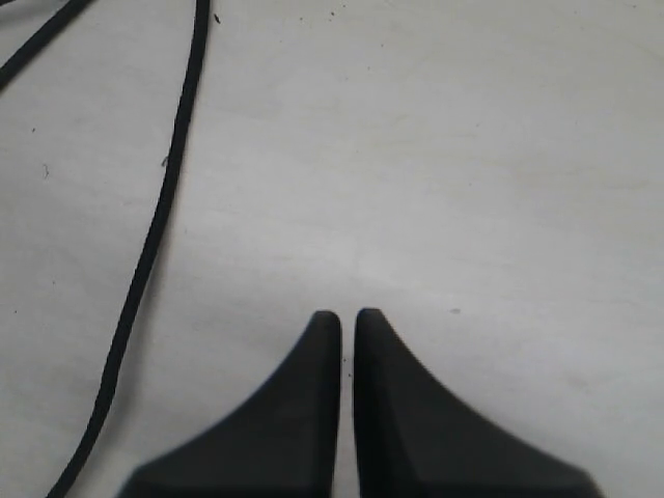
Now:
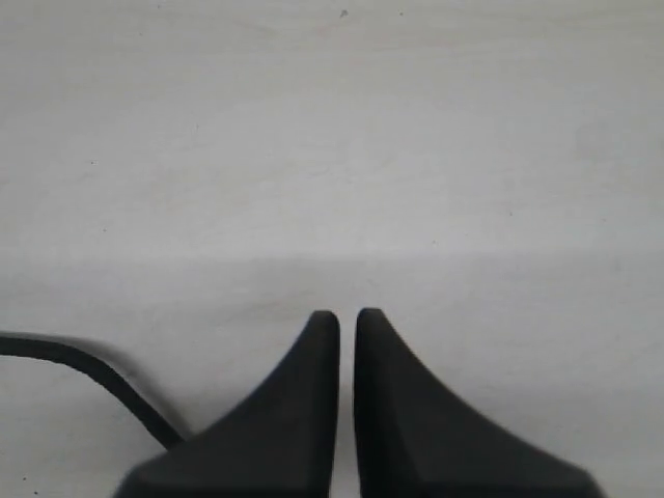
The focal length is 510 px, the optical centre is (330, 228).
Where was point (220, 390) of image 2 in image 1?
[526, 355]
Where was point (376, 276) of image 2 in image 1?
out of view
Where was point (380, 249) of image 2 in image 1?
out of view
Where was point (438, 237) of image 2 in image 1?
out of view
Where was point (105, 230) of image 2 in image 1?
[469, 184]
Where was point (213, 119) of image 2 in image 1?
[591, 121]
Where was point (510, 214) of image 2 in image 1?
out of view
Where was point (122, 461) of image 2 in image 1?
hidden
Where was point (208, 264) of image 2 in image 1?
[548, 243]
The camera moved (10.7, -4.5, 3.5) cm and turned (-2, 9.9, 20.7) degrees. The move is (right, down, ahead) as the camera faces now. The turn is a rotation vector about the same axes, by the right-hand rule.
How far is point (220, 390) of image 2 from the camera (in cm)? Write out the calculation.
Same point in image 1: (526, 355)
Lens distortion: small
Corrected for the turn = (526, 355) rotated by (2, -9.9, -20.7) degrees = (458, 273)
Parallax in x = 458 - 220 = 238 px
Pixels from centre = 458 - 330 = 128 px
Depth = (focal length × move right - pixels from centre × move ahead) / parallax = (510 × 10.7 - 128 × 3.5) / 238 = (5457 - 448) / 238 = 5009 / 238 = 21.0 cm
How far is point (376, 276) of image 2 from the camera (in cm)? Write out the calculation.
Same point in image 1: out of view, so can't triangulate
Estimated depth ≈ 22.6 cm
